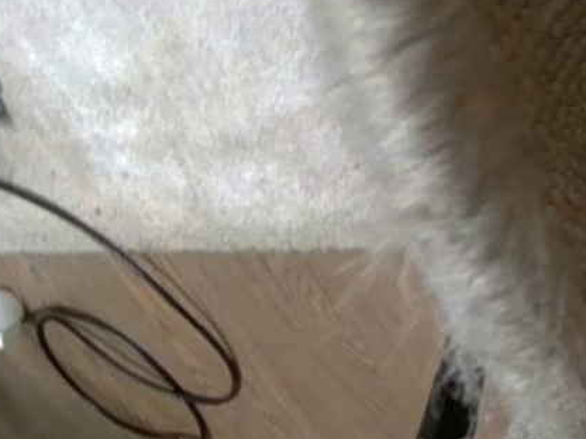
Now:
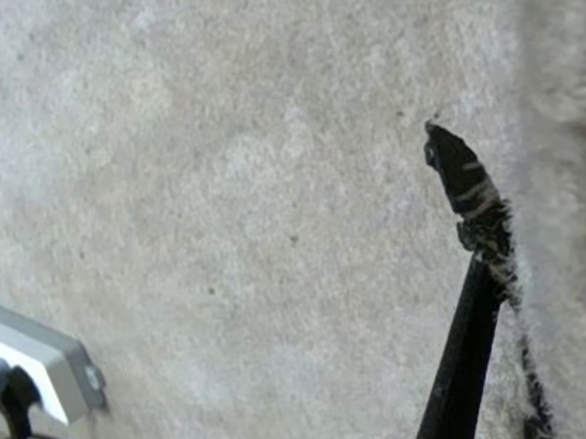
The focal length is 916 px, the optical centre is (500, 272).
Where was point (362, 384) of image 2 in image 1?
[270, 5]
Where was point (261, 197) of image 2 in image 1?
out of view
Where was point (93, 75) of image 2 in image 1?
out of view
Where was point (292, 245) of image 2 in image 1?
out of view
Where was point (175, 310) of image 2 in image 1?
out of view
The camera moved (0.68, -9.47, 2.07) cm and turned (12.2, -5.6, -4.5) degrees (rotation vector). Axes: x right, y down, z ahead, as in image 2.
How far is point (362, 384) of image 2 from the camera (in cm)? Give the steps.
Match in image 1: (270, 5)
Lens distortion: small
Corrected for the turn = (270, 5) rotated by (-12.2, 5.6, 4.5) degrees = (383, 197)
Disparity in y = 197 - 384 = -187 px
Pixels from centre = 197 - 272 = -75 px
Depth = (focal length * move down - pixels from centre * move ahead) / disparity = (916 * (-9.47) - (-75) * 2.07) / (-187) = (-8674.52 - (-155.25)) / (-187) = -8519.27 / (-187) = 45.6 cm
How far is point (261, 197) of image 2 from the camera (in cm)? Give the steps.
Match in image 1: out of view, so can't triangulate
Depth: about 42.8 cm
